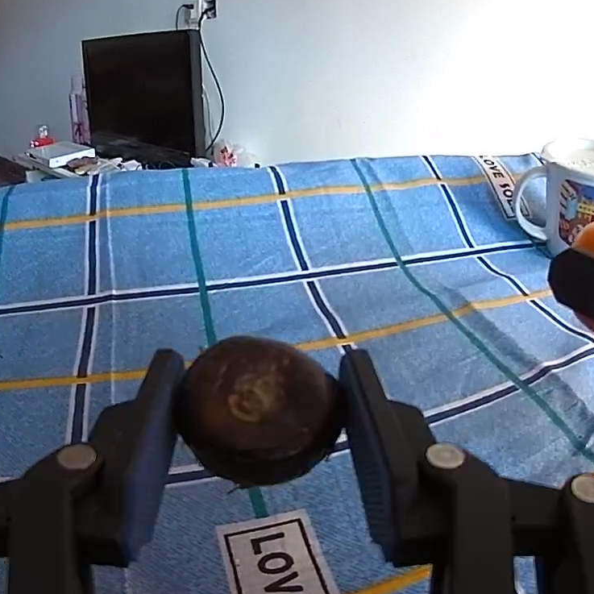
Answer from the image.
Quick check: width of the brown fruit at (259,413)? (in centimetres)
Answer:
3.5
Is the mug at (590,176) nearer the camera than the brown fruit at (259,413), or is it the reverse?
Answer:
brown fruit
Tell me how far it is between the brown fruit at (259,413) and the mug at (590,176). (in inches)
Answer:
14.3
